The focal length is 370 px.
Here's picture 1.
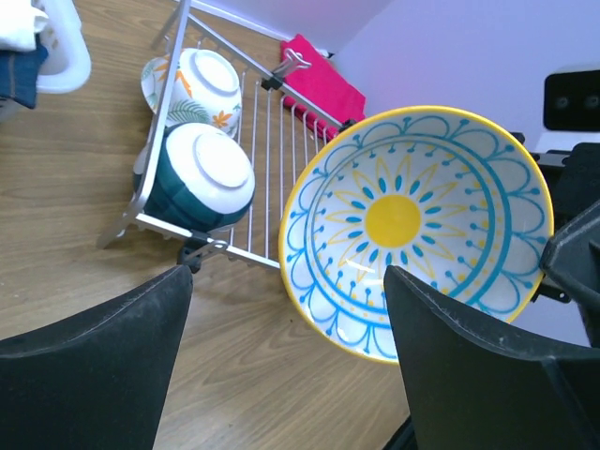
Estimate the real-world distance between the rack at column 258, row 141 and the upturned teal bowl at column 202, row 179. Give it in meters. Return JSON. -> {"answer_m": 0.260}
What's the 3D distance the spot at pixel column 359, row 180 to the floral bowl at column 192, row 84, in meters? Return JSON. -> {"answer_m": 0.259}
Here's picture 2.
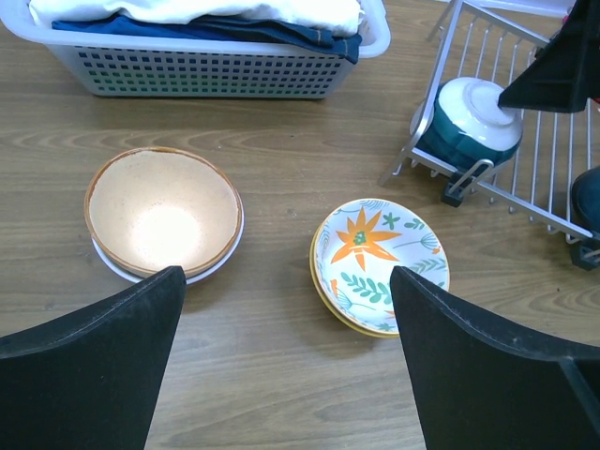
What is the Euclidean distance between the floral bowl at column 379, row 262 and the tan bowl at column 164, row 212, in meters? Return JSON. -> {"answer_m": 0.205}
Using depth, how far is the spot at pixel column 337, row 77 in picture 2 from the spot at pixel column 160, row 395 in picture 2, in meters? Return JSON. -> {"answer_m": 0.357}
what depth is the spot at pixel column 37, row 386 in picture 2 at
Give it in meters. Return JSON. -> {"answer_m": 0.068}
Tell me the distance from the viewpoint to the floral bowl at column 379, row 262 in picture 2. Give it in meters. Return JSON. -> {"answer_m": 0.357}
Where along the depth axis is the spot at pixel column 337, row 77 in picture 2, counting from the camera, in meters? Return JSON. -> {"answer_m": 0.406}
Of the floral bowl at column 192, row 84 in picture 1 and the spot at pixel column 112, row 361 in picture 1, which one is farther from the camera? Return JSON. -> {"answer": "floral bowl at column 192, row 84 in picture 1"}
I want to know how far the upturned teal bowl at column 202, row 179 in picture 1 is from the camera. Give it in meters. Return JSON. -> {"answer_m": 0.311}
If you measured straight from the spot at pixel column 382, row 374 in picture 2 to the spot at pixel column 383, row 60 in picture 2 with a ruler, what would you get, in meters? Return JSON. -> {"answer_m": 0.416}
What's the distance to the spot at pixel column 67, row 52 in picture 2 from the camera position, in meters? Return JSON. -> {"answer_m": 0.316}
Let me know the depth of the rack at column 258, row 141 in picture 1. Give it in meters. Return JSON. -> {"answer_m": 0.554}
